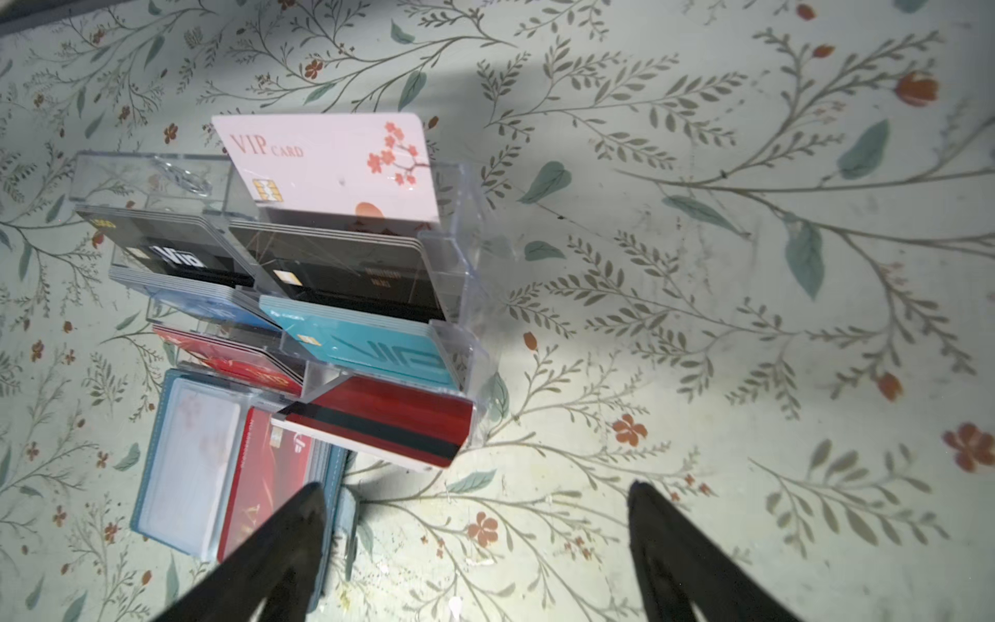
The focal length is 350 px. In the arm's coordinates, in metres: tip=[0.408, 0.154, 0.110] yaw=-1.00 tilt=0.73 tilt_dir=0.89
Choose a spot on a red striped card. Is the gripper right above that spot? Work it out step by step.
Red striped card: pixel (387, 419)
Going straight down, the gripper lands at: (525, 444)
Gap right in the picture ≈ -0.062 m
Gap up in the picture ≈ 0.014 m
Picture right, in the arm's axes = (cos(yaw), sin(yaw)) = (cos(-1.00), sin(-1.00)) = (0.540, -0.841)
Picture up, in the arm's axes = (-sin(yaw), cos(yaw)) = (0.841, 0.540)
Move = gap right × picture right + gap up × picture up = -0.062 × (0.540, -0.841) + 0.014 × (0.841, 0.540) = (-0.022, 0.060) m
Target = tip + move = (0.408, 0.154) + (-0.022, 0.060) = (0.386, 0.214) m
Distance to move = √((-0.022)² + 0.060²) = 0.064 m
Lined up (within 0.02 m)? 0.064 ≥ 0.02, so no
